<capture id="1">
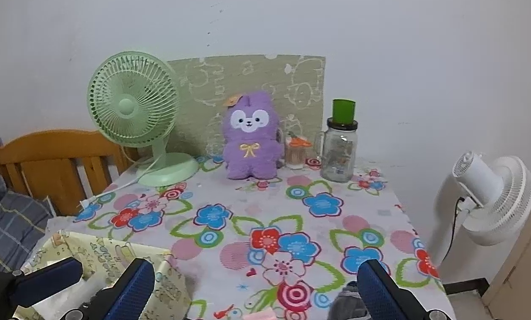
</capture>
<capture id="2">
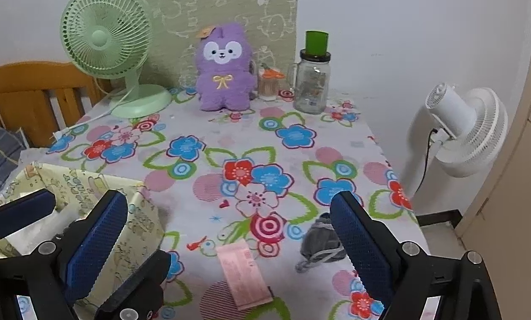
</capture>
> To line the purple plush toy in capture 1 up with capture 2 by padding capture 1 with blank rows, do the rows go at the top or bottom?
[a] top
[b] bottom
[b] bottom
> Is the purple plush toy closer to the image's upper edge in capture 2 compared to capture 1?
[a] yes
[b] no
[a] yes
